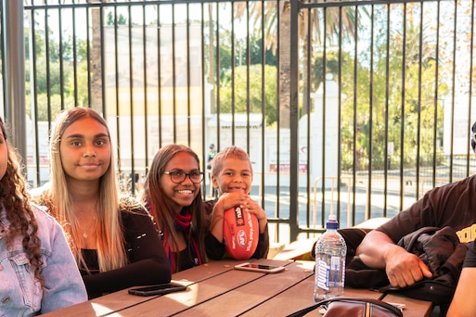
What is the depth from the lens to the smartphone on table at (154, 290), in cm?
298.8
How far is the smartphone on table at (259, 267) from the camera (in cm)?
375.2
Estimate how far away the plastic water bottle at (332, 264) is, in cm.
288.5
